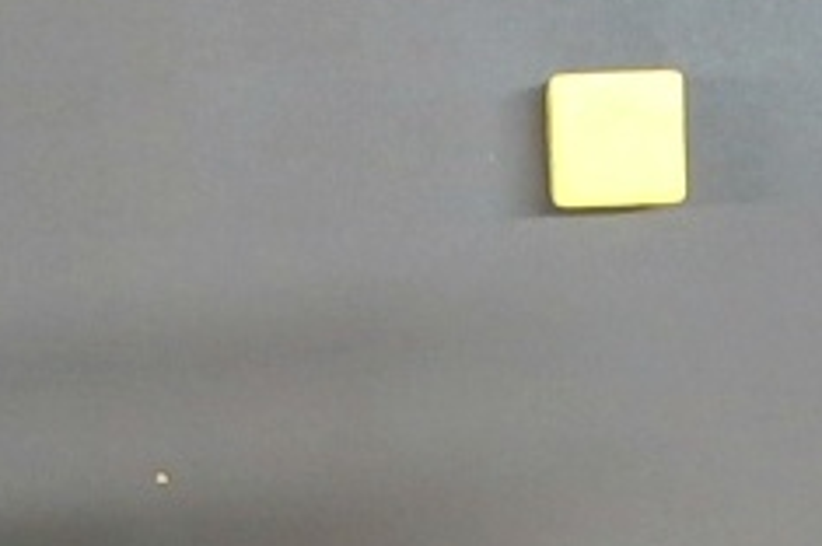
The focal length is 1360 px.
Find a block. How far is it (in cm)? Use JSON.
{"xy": [617, 138], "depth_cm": 50.3}
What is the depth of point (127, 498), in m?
0.581
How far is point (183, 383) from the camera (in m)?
0.573
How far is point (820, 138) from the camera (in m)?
0.547
